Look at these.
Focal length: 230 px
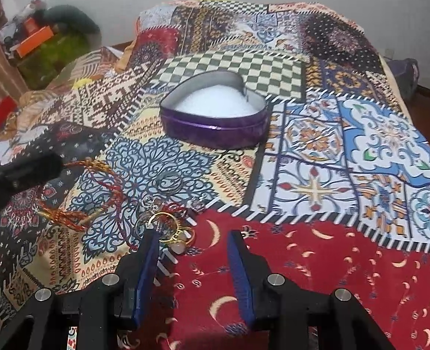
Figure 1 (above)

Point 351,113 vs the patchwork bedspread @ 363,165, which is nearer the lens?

It's the patchwork bedspread @ 363,165.

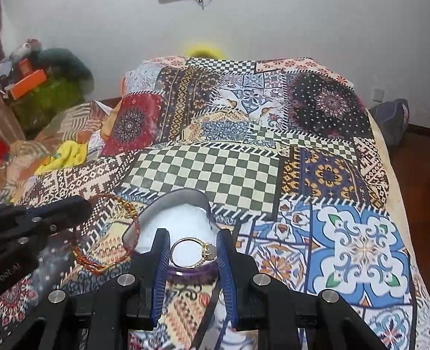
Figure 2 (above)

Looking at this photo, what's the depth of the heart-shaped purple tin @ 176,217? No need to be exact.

Around 24 centimeters.

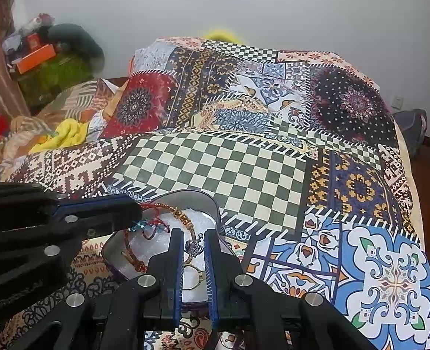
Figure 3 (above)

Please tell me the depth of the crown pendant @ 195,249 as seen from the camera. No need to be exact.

The camera is 17 centimeters from the crown pendant @ 195,249.

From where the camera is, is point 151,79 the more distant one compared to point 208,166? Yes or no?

yes

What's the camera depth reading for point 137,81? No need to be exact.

Its depth is about 56 centimeters.

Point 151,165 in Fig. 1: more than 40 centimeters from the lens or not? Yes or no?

no

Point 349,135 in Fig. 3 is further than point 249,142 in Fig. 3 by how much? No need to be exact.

The gap is 19 centimeters.

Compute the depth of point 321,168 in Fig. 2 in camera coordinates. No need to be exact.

31 centimeters from the camera.

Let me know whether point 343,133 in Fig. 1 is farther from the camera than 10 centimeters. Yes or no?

yes

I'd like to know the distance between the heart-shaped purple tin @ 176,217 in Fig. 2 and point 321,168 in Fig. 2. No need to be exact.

They're about 22 centimeters apart.

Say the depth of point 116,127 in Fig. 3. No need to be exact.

Looks like 54 centimeters.

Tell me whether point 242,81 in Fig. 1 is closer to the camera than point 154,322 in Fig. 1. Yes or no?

no

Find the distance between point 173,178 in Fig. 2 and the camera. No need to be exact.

31 centimeters from the camera.

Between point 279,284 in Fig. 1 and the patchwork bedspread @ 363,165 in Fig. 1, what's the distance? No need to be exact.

Estimated: 17 centimeters.

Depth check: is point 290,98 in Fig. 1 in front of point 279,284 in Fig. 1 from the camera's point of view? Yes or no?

no

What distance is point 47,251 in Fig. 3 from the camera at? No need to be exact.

Maybe 7 centimeters.

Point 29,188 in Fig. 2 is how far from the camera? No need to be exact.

Close to 34 centimeters.

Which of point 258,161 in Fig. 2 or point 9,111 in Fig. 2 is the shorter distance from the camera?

Point 258,161 in Fig. 2 is closest.

